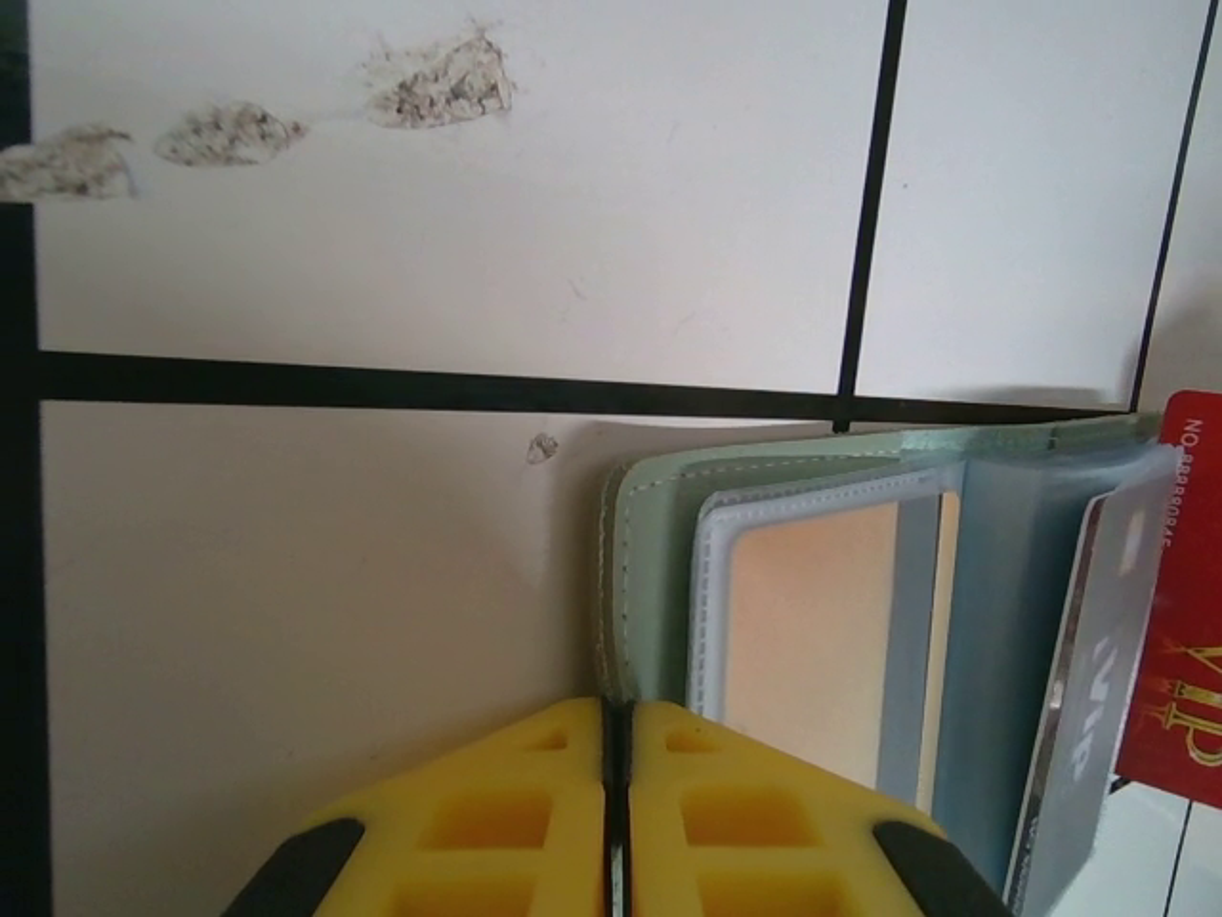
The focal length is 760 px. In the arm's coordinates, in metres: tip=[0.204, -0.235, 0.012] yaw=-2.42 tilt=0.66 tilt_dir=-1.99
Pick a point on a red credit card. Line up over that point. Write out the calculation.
Red credit card: at (1173, 730)
Spot straight below the gripper: (595, 720)
Error right in the picture: about 0.132 m
Error up in the picture: about -0.036 m
Picture right, in the arm's axes = (cos(yaw), sin(yaw)) = (cos(-2.42), sin(-2.42)) = (-0.751, -0.661)
Picture up, in the arm's axes = (-sin(yaw), cos(yaw)) = (0.661, -0.751)
Move = error right * picture right + error up * picture up = 0.132 * (-0.751, -0.661) + (-0.036) * (0.661, -0.751) = (-0.123, -0.060) m
Goal = tip + move = (0.204, -0.235) + (-0.123, -0.060) = (0.081, -0.295) m
Length of the move = sqrt((-0.123)^2 + (-0.060)^2) = 0.137 m
Lined up before moving (within 0.02 m)? 0.137 >= 0.02, so no
